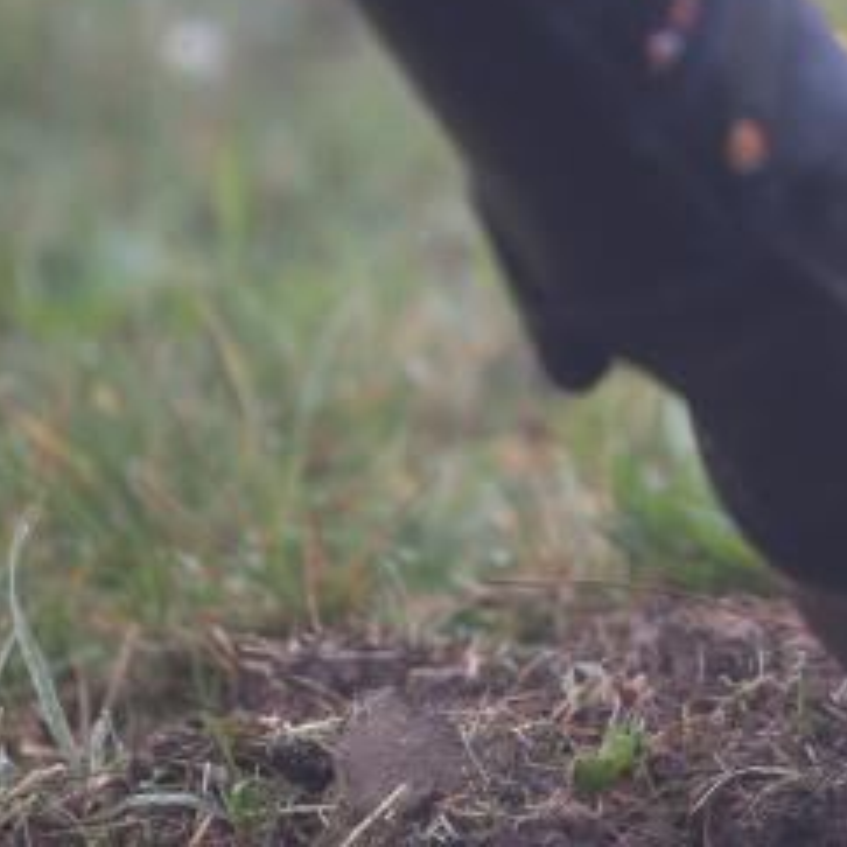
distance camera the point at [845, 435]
919 millimeters
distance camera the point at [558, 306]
908 millimeters
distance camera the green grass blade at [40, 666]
1115 millimeters
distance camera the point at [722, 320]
902 millimeters
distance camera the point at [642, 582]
1209 millimeters
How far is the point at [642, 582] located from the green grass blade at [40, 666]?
186 millimeters
